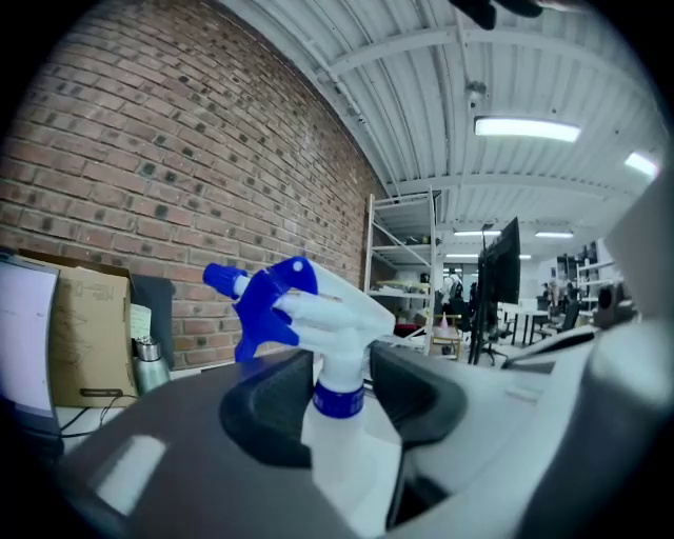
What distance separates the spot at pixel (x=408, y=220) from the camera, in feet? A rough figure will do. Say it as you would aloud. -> Six feet
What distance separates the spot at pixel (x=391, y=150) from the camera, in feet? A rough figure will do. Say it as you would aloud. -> Six feet
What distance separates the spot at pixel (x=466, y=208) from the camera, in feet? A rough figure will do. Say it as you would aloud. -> Nine feet
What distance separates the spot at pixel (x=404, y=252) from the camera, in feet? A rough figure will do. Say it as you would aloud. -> Five feet
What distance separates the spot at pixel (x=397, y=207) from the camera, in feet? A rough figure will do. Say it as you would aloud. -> Five feet
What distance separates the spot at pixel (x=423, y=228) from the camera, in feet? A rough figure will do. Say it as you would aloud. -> Six feet
